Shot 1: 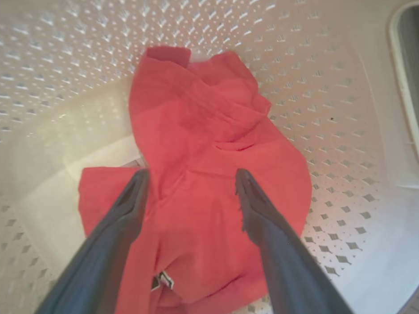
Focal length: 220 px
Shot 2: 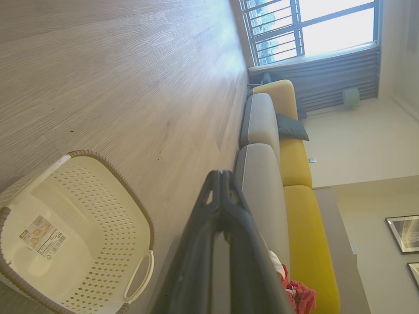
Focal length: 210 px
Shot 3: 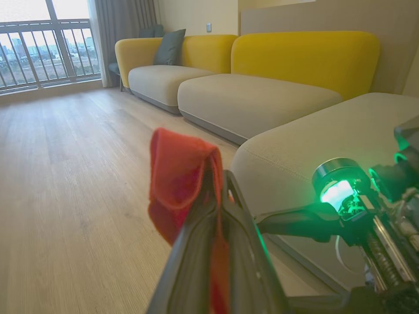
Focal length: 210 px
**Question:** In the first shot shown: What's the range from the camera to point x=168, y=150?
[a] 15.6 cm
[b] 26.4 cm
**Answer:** a

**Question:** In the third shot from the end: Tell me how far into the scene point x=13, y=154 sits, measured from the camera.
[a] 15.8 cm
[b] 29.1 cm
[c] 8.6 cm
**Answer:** a

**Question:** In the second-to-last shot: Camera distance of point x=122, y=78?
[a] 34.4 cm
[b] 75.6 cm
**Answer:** b

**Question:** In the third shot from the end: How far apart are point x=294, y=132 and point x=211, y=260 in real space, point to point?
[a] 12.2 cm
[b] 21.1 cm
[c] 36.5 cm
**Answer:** a

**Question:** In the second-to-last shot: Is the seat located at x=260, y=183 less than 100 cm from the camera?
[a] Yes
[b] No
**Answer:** b

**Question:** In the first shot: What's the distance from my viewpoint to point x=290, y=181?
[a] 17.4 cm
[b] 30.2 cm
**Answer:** a

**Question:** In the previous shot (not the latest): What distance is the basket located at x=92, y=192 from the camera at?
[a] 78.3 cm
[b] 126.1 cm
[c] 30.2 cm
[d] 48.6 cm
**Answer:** d

